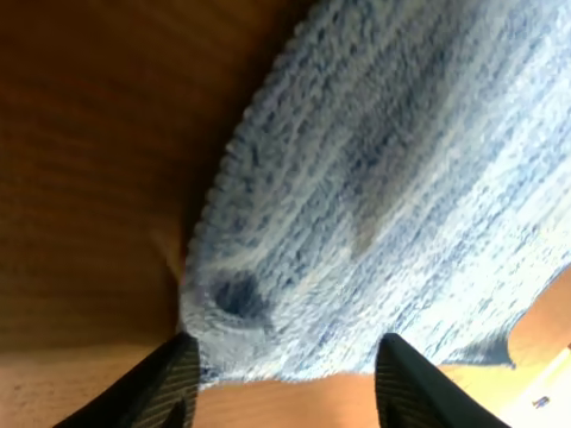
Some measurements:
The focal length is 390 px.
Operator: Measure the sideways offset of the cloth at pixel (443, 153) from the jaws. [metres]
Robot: Right 0.044 metres.
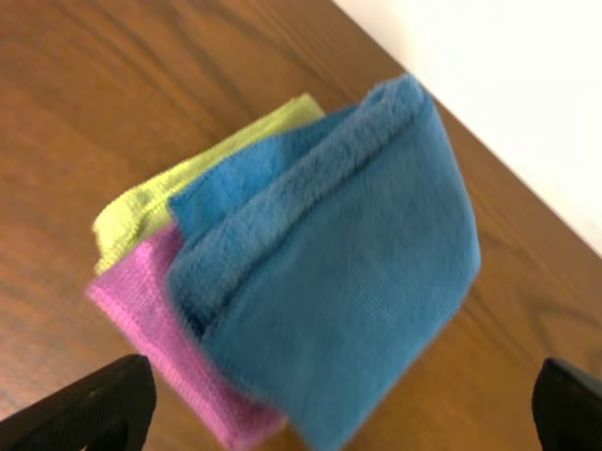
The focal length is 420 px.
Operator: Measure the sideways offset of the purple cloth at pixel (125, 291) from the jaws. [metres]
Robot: Left 0.083 metres.
